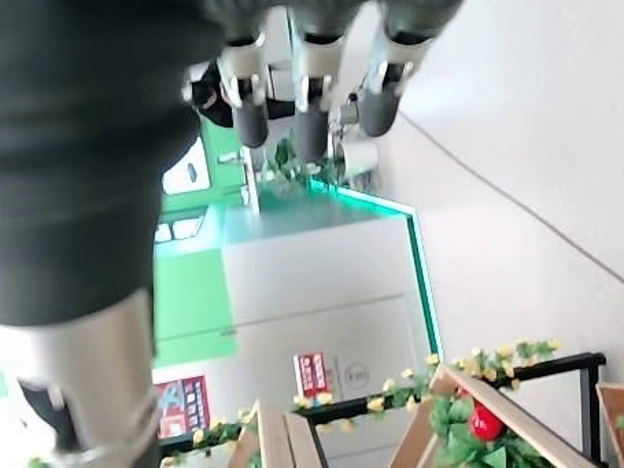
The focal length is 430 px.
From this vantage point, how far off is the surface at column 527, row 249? 130.6 centimeters
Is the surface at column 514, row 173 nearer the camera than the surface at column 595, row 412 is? No
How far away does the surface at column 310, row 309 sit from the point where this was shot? 196.6 centimeters
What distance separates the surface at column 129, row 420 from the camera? 10.5 centimeters
